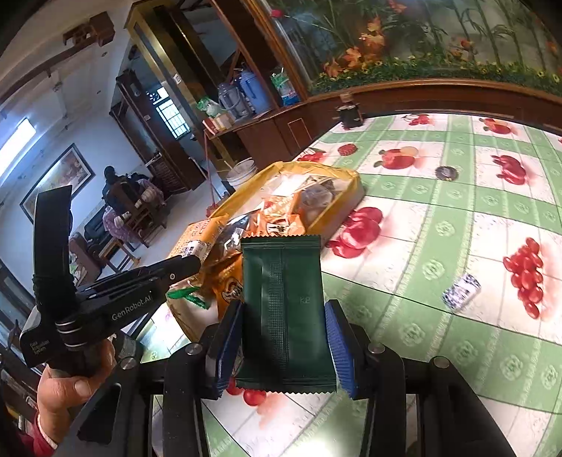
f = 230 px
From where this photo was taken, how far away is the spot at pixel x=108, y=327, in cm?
9.7 centimetres
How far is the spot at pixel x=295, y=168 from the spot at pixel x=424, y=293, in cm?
28.8 centimetres
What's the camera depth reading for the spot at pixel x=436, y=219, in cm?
21.8 centimetres
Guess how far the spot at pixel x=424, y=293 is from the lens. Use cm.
16.8 centimetres
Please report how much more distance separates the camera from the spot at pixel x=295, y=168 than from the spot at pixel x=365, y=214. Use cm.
10.5 centimetres
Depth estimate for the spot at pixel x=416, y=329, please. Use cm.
15.0 centimetres
